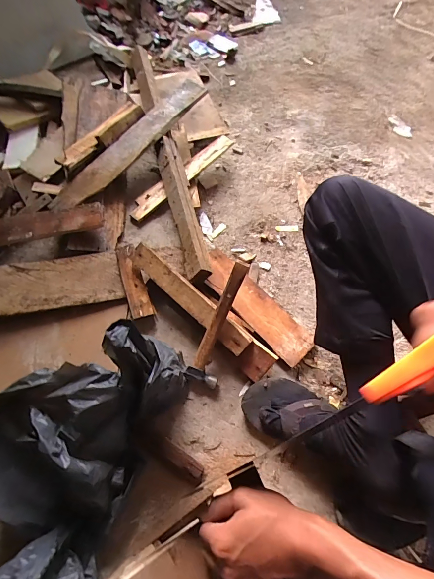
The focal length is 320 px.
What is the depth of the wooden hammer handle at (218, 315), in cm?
61.9
